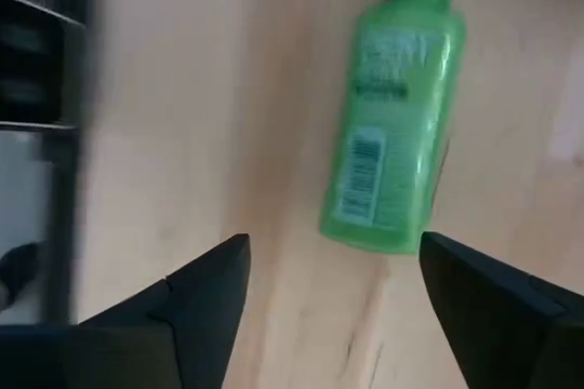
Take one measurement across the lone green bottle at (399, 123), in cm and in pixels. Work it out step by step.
Physical span ≈ 3.4 cm
Endpoints: (343, 113), (445, 132)
Apparent span = √((445 - 343)² + (132 - 113)²) = 104 px
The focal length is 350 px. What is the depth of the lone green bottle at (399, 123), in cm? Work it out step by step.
Depth = focal length × physical span / apparent span = 350 × 3.4 / 104 = 11.4 cm
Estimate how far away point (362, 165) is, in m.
0.117
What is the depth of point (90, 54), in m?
0.143
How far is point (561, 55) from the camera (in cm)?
12.1
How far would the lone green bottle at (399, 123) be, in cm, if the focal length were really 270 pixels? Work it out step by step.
Depth = focal length × physical span / apparent span = 270 × 3.4 / 104 = 8.8 cm
